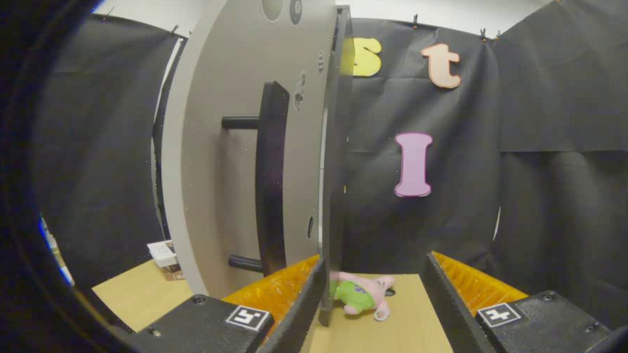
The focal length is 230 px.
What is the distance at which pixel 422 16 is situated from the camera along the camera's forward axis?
0.887 metres

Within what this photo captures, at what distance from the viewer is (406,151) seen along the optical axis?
3.125 feet

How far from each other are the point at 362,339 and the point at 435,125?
1.006 metres

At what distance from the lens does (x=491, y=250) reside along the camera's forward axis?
840 millimetres

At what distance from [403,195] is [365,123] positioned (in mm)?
411

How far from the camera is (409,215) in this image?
0.977m

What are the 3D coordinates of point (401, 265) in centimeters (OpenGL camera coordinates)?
(41.0, -51.5, -100.9)

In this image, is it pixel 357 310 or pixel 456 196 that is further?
pixel 456 196

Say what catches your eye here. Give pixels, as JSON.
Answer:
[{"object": "small white box", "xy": [163, 254]}, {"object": "grey shoe cabinet door", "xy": [225, 144]}]

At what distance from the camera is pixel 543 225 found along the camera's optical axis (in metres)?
0.523

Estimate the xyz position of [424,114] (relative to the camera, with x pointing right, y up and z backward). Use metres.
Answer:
(0.489, 0.327, -0.928)

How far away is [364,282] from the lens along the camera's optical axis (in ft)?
2.149

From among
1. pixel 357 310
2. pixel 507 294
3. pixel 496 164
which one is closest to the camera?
pixel 507 294

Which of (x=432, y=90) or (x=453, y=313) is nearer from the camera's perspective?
(x=453, y=313)

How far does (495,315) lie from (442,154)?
1.012m

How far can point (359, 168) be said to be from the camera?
3.335 feet

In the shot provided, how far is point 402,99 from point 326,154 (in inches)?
27.33

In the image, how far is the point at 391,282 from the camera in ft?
2.401
